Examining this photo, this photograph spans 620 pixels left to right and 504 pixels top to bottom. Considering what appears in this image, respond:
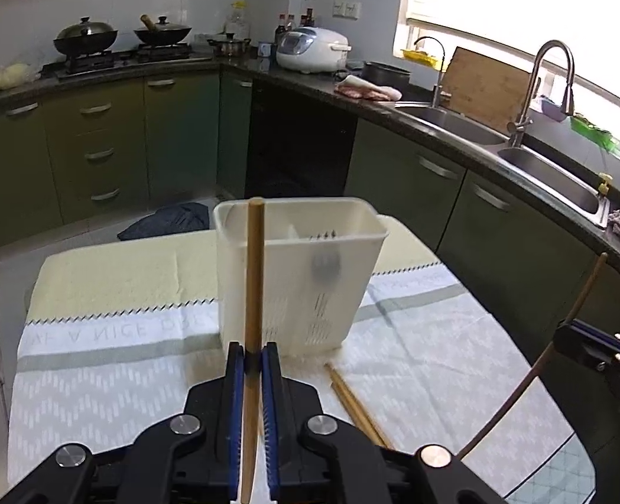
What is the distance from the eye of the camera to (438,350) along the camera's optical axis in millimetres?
421

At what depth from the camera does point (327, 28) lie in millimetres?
1708

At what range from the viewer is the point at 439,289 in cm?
51.8

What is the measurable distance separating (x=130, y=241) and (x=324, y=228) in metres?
0.311

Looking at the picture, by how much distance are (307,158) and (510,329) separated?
0.938 metres

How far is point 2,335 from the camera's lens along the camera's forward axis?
3.313ft

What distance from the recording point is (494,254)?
2.920 ft

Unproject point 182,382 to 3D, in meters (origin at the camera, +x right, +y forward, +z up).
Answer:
(-0.124, 0.328, -0.130)

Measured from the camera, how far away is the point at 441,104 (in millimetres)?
1333

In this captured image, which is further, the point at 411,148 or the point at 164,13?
the point at 164,13

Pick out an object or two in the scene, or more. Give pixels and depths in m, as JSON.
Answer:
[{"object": "light wooden chopstick", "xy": [253, 285], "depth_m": 0.116}, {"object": "white utensil holder", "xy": [312, 280], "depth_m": 0.311}, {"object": "tablecloth", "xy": [112, 392], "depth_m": 0.299}]

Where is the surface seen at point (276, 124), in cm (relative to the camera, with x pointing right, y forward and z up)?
(-12.7, 143.8, 52.6)

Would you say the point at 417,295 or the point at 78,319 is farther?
the point at 417,295

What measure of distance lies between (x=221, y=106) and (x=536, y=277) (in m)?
1.569

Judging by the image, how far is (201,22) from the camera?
185.2 centimetres

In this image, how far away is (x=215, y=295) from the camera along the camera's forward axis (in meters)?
0.434

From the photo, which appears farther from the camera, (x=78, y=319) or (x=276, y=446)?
(x=78, y=319)

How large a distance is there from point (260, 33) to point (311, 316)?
2149 millimetres
